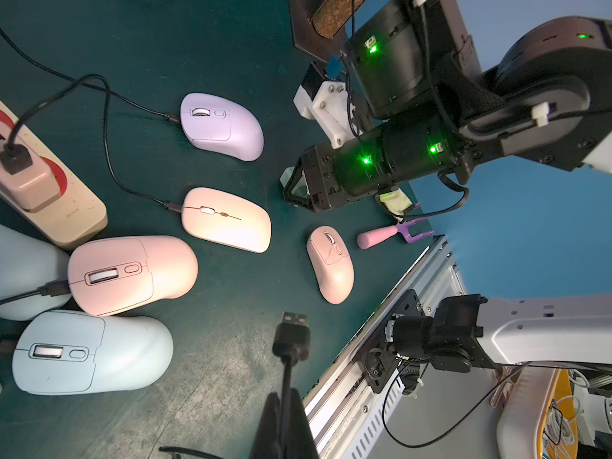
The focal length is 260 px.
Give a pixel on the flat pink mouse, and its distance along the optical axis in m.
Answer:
(227, 219), 0.282 m

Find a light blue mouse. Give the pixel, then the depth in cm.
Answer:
[90,351], 17.6 cm

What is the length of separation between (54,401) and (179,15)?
40.6cm

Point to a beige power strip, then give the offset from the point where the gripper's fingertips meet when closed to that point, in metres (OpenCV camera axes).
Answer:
(78, 222), offset (-0.176, -0.063, 0.102)

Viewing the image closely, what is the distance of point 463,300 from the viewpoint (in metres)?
0.38

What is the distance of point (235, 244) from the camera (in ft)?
0.93

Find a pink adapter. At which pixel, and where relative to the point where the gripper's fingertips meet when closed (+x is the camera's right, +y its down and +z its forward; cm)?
(26, 179), offset (-16.4, -8.7, 5.5)

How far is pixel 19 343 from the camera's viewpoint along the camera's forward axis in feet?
0.53

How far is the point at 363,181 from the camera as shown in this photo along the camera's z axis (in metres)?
0.26

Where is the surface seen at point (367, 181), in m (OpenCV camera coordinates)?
(0.058, -0.042, 0.262)

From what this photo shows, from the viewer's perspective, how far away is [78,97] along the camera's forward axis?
235 mm

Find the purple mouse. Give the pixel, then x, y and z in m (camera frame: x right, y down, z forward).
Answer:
(221, 127), at (-0.098, -0.108, 0.296)

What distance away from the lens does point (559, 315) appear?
29.5cm

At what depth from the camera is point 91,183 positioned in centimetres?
22.7

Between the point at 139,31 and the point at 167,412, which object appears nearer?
the point at 167,412

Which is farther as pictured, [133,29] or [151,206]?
[133,29]

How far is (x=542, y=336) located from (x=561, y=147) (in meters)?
0.21

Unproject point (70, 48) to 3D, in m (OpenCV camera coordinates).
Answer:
(-0.229, -0.164, 0.241)

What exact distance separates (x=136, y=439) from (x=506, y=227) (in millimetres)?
693

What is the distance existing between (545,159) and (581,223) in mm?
458

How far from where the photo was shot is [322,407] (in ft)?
1.09
